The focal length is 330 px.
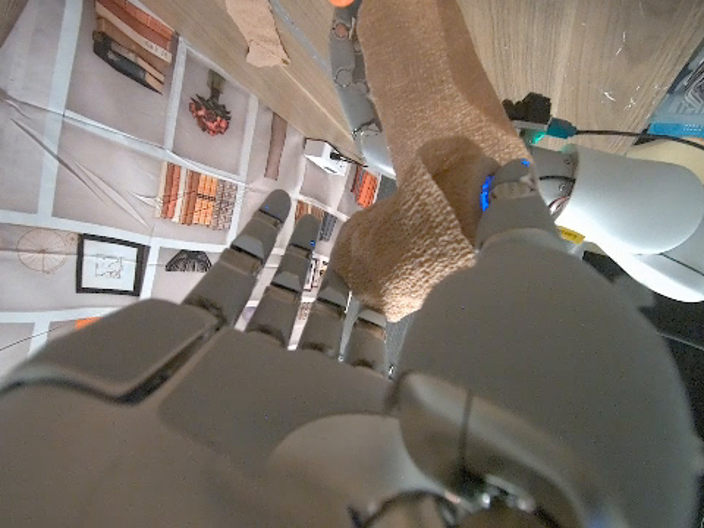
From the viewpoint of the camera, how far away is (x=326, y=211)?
3.602 feet

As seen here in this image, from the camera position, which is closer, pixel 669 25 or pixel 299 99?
pixel 669 25

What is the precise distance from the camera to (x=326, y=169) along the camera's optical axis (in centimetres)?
102.6

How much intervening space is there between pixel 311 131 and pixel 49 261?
2.026 feet

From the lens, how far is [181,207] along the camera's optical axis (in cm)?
66.9

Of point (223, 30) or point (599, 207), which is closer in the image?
point (599, 207)

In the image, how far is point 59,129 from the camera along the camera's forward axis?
490 mm

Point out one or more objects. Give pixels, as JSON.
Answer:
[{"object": "tan wrap", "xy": [420, 192]}]

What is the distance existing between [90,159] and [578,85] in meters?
0.72

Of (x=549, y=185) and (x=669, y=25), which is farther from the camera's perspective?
(x=669, y=25)

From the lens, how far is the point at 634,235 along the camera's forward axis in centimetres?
27.2

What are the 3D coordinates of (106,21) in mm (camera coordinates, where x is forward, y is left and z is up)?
(501, 376, 342)

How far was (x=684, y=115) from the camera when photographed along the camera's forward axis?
133.5 cm

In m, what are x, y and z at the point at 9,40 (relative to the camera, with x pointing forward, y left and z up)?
(0.426, 0.450, 0.271)

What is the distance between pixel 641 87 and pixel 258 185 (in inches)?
28.47

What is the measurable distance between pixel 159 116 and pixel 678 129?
6.259 feet

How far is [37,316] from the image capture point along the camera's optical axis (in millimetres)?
501

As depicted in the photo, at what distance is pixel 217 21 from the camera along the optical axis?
1.711ft
